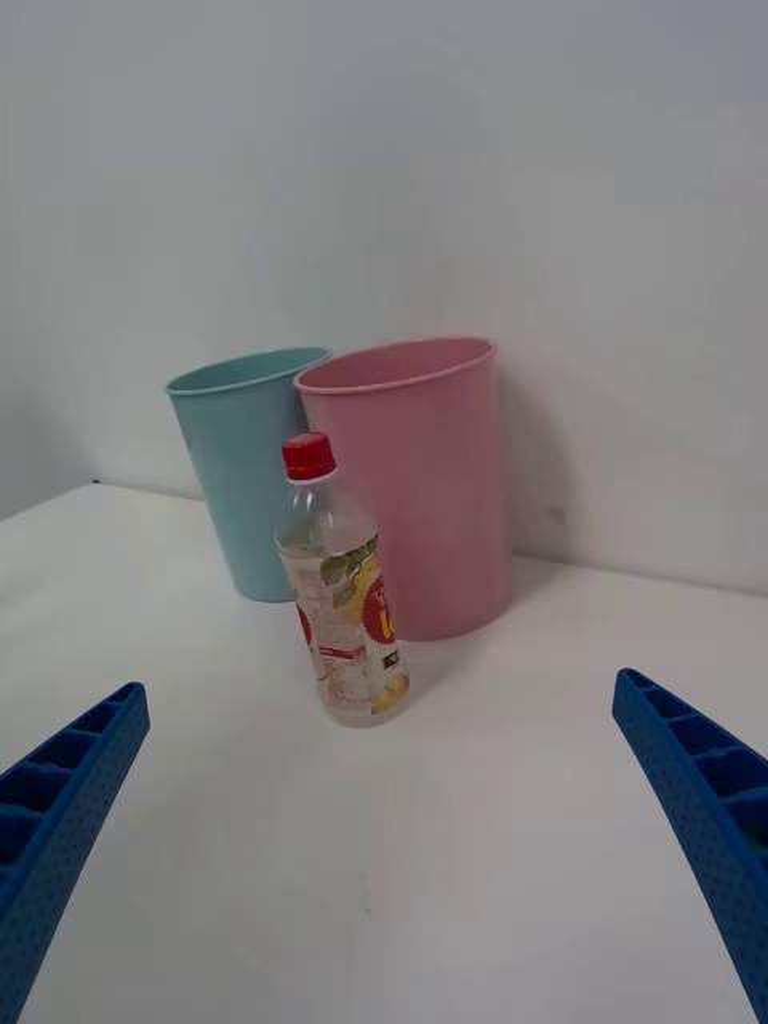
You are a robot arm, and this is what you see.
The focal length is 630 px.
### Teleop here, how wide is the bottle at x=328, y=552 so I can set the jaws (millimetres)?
about 59 millimetres

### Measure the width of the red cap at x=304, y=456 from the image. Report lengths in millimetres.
about 29 millimetres

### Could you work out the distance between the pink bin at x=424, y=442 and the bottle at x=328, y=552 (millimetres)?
about 116 millimetres

